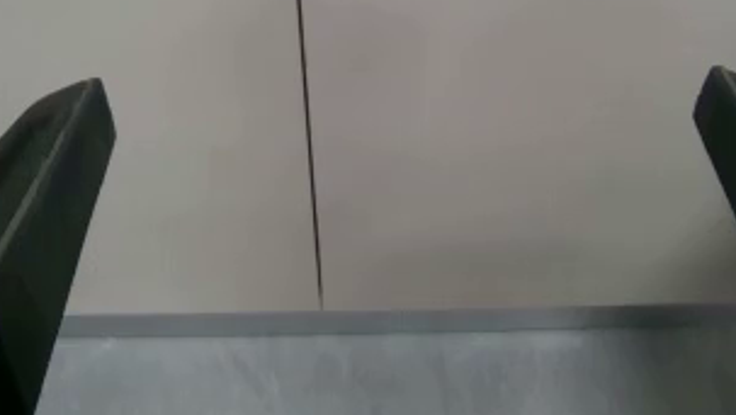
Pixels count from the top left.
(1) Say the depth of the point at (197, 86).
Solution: about 55.2 cm
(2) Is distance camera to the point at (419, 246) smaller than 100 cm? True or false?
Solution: true
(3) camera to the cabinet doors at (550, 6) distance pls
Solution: about 51.2 cm
